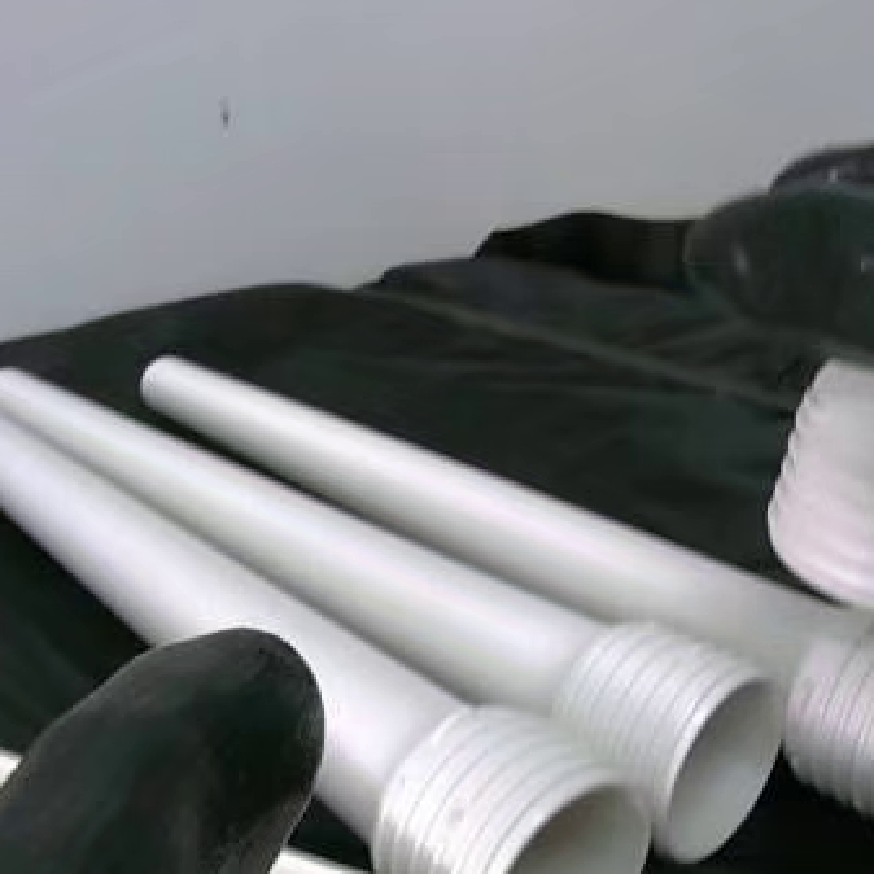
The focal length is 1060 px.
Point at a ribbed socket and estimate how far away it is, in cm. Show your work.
Position in the image: (665, 704)
Edges: (592, 644), (750, 802)
Apparent size = √((750 - 592)² + (802 - 644)²) = 223 px
True size ≈ 5.1 cm
Depth = focal length · true size / apparent size = 1060 · 5.1 / 223 = 24.2 cm
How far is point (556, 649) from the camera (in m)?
0.254
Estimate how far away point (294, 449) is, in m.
0.396
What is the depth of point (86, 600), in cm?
32.6
